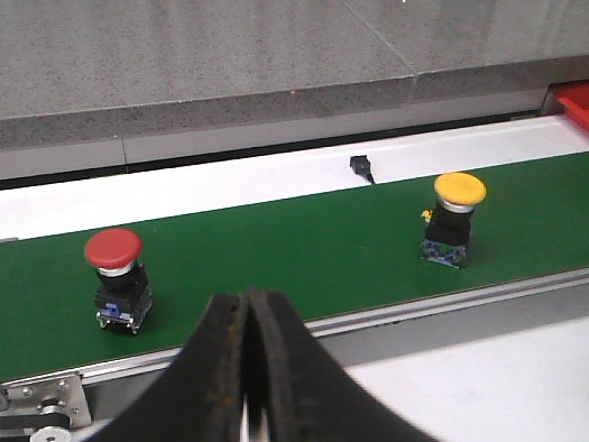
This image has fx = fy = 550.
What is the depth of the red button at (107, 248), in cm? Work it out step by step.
True span: about 3.7 cm
Opposite edges: (85, 248), (140, 248)
Span in pixels = 140 - 85 = 55 px
Depth = focal length * true span / span in pixels = 550 * 3.7 / 55 = 37.0 cm
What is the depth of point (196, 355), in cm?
8.9
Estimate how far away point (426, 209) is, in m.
0.52
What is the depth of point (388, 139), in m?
0.74
